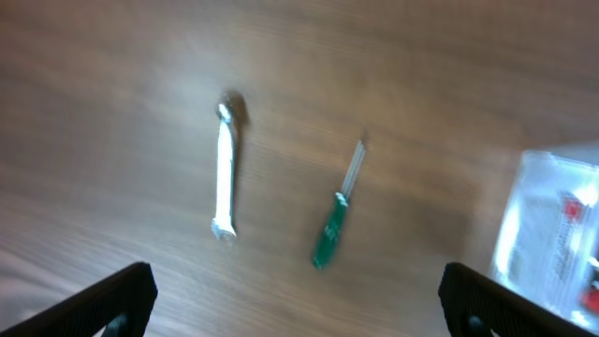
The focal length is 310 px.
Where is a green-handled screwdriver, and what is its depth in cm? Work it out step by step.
Position in the image: (331, 232)
Opposite edges: (318, 267), (363, 144)
Span in pixels = √((363 − 318)² + (267 − 144)²) = 131 px
Real span ≈ 12.5 cm
Depth = focal length × real span / span in pixels = 310 × 12.5 / 131 = 29.6 cm
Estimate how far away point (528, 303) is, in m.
0.066
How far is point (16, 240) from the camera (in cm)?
30.0
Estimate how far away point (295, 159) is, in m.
0.296
